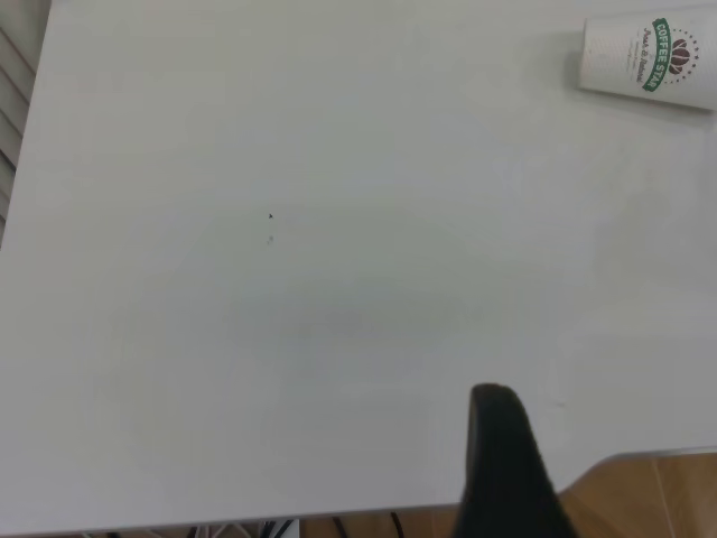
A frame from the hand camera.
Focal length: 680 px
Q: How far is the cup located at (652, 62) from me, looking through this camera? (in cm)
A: 53.9 centimeters
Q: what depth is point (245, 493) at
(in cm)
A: 46.6 centimeters
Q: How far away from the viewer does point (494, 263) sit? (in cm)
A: 53.4 centimeters
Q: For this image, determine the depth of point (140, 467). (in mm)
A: 476 millimeters
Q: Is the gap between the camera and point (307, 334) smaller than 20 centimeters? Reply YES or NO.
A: NO
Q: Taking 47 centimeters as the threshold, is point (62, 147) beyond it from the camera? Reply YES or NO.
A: YES
